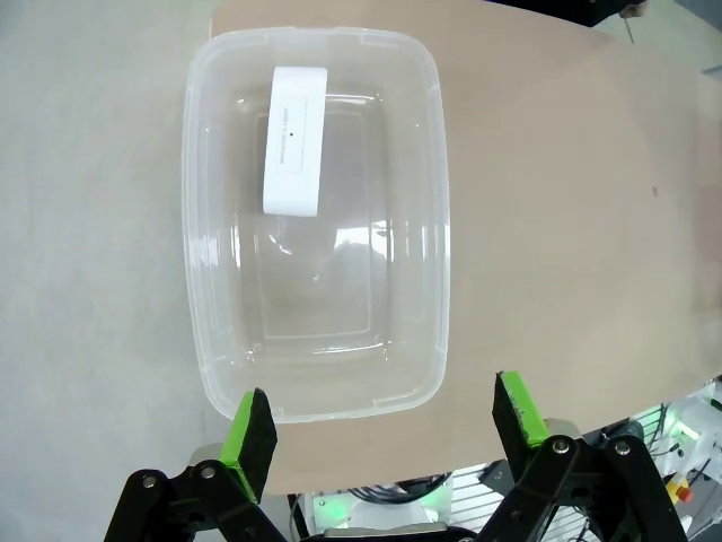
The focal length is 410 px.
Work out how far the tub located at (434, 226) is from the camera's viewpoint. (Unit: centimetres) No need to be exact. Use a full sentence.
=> The distance between the lens and the tub located at (434, 226) is 34 centimetres.
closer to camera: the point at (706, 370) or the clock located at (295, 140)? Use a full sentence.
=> Comparing the point at (706, 370) and the clock located at (295, 140), the smaller distance from the camera belongs to the clock located at (295, 140).
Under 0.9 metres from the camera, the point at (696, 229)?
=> yes
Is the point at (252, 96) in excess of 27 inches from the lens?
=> no
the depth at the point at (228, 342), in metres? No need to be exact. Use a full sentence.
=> In camera coordinates, the point at (228, 342) has a depth of 0.38 metres.
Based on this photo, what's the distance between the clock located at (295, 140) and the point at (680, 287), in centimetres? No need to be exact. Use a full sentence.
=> The Euclidean distance from the clock located at (295, 140) to the point at (680, 287) measures 63 centimetres.
